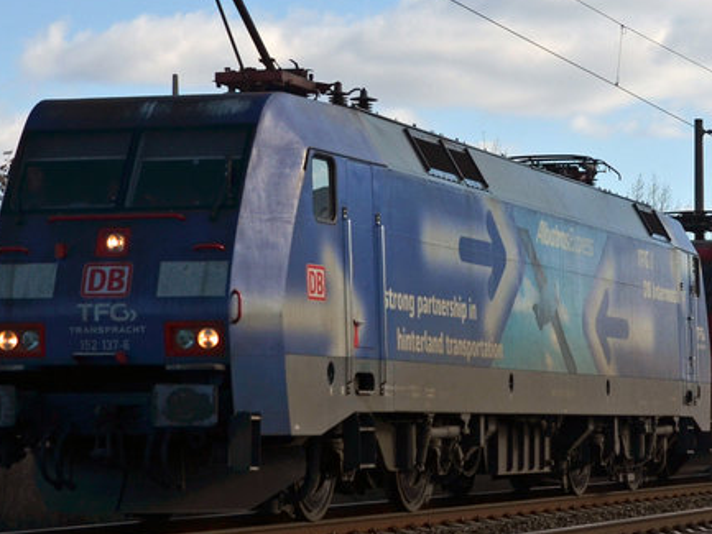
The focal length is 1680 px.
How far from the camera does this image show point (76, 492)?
44.7 feet

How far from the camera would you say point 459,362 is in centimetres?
1628

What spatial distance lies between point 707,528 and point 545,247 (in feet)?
12.7

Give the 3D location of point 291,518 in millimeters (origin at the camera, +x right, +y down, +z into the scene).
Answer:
(-579, 2299, 15468)

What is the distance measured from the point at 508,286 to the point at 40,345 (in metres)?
5.77

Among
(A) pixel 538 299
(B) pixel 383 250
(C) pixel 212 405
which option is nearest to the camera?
(C) pixel 212 405

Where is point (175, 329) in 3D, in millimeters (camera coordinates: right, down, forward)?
(-1366, 477, 12967)

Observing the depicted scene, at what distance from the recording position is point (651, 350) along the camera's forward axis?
21661mm

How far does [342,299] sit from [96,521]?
3.99 metres

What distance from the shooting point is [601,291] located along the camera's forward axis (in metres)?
20.1

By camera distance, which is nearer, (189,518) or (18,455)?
(18,455)

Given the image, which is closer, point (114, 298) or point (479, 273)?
point (114, 298)

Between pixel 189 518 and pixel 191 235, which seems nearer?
pixel 191 235

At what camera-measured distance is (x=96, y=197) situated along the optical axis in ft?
45.2

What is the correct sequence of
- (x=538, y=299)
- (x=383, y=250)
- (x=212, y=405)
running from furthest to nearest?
(x=538, y=299), (x=383, y=250), (x=212, y=405)

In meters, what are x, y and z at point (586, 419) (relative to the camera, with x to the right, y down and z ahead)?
(2.77, 1.84, 20.13)

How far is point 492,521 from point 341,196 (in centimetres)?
377

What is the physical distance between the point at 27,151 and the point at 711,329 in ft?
45.0

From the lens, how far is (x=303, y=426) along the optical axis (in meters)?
13.4

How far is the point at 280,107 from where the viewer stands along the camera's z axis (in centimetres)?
1371

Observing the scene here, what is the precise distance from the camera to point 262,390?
1302cm

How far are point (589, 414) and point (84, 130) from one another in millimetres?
7912

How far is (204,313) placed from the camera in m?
12.9
